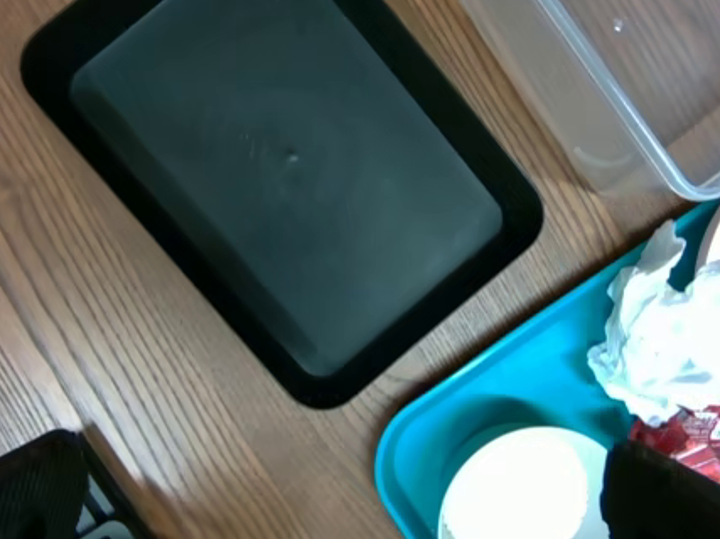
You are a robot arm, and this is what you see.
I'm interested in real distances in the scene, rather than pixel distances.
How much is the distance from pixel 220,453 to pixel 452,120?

Approximately 10.3 inches

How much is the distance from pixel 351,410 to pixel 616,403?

Approximately 7.0 inches

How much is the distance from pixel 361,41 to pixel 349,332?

Approximately 7.3 inches

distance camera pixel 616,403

Approximately 14.5 inches

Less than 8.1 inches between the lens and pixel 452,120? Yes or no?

No

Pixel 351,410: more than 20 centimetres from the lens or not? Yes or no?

Yes

